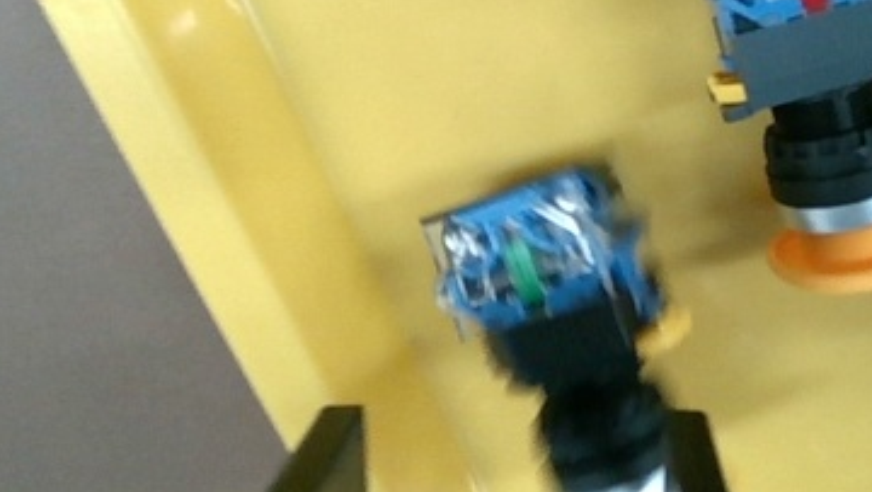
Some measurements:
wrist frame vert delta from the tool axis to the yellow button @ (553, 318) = up 17mm
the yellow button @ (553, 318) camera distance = 185mm
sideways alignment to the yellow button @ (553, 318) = right 6mm
